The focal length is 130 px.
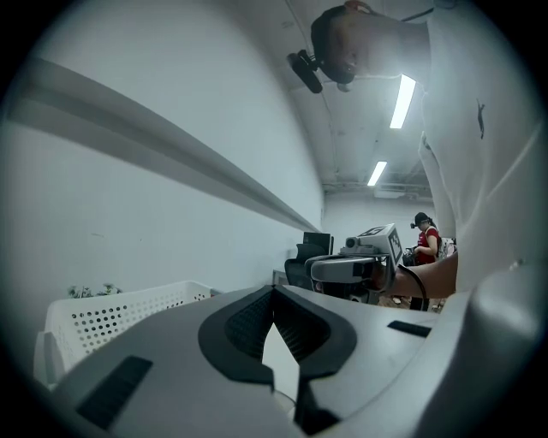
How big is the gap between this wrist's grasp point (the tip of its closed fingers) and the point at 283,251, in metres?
1.662

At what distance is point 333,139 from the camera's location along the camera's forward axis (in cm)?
232.1

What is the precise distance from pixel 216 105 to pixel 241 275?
1.124 meters

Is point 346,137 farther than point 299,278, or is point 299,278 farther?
point 346,137

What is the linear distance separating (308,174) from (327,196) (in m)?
2.595

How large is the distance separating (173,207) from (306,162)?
2223 millimetres

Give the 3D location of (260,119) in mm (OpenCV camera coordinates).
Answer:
(-106, -785, 856)

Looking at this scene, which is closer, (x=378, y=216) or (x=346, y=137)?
(x=346, y=137)

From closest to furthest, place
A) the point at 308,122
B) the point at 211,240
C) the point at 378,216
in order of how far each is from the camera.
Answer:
the point at 211,240 < the point at 308,122 < the point at 378,216

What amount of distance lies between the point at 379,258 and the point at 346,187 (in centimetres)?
466.5

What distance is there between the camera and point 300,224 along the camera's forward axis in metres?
2.418

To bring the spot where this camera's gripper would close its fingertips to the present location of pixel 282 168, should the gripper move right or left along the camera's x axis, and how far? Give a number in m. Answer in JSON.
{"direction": "right", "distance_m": 0.068}

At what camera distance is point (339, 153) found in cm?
277.4

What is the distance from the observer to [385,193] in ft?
11.328

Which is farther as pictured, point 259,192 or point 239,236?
point 259,192

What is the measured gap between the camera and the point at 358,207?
4.026 m

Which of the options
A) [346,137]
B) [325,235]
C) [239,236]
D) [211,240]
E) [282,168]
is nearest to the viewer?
[211,240]

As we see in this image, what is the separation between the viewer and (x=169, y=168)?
1.593 ft

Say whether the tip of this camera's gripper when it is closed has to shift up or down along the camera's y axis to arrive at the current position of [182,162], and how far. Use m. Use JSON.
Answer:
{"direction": "up", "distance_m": 0.343}

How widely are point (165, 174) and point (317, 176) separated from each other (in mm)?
3343

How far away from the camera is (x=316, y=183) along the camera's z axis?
3.029m

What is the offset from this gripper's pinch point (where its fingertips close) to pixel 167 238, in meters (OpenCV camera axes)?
(-0.500, 0.031, 0.385)

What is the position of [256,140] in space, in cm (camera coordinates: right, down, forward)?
(-12.7, -56.2, 82.8)

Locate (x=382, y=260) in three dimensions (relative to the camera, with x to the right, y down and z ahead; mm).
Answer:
(164, 62, 159)

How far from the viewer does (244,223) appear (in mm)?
999

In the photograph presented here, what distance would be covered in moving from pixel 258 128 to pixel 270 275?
140.8 centimetres

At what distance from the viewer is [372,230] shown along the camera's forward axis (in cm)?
21.9
